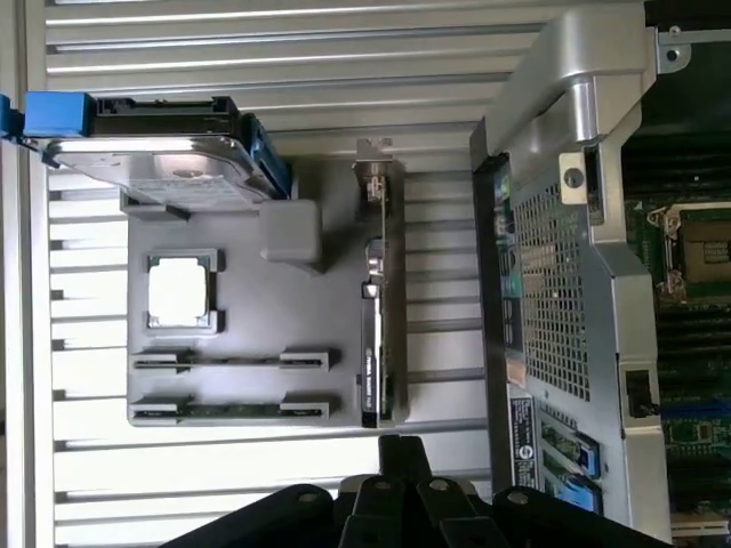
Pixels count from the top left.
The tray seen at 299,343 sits 34.8 centimetres from the camera.
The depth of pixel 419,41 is 36.9 centimetres.
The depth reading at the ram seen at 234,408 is 34.1 centimetres.
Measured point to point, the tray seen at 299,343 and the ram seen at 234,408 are 6.9 centimetres apart.
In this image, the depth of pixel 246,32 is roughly 37.1 centimetres.
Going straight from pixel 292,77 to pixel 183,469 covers 32.8 centimetres.
